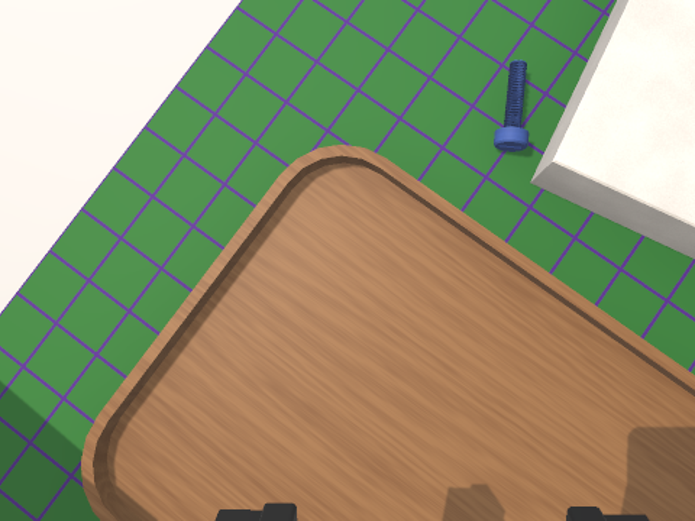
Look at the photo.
measured distance the bolt at (513, 112) to the spot at (669, 515) ... 0.188m
camera-to-tray at (411, 381) distance ... 0.235m
sensor-to-bolt at (513, 112) distance ... 0.235m
viewer distance to the spot at (94, 456) ... 0.234m
distance between the spot at (571, 501) and the spot at (520, 346) ... 0.069m
camera-to-spot at (669, 515) distance ... 0.220m
